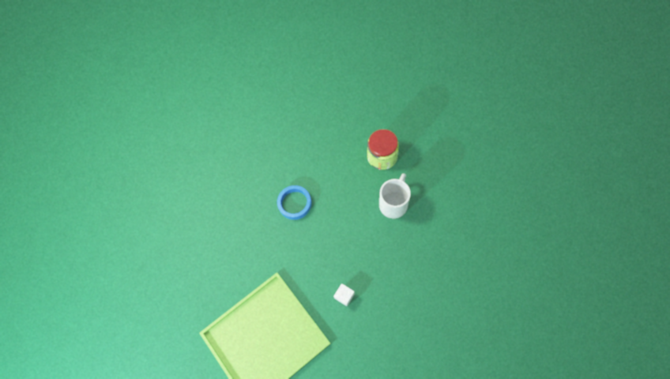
**From this vantage point, how far off is the block located at x=344, y=294?**
The camera is 1.24 m from the block located at x=344, y=294.

**From this vantage point, how far off is the mug located at x=394, y=197?**
The camera is 1.36 m from the mug located at x=394, y=197.

**From this vantage point, how far off is the tray located at x=265, y=335?**
The camera is 1.25 m from the tray located at x=265, y=335.

**From this vantage point, how far off is point x=272, y=324?**
The camera is 1.26 m from point x=272, y=324.

**From this vantage point, how far off is point x=249, y=360?**
The camera is 1.23 m from point x=249, y=360.

**From this vantage point, how far off is point x=260, y=121?**
The camera is 1.49 m from point x=260, y=121.

**How far does point x=238, y=319 lie from the point of view of this shot?**
1.27 m from the camera.

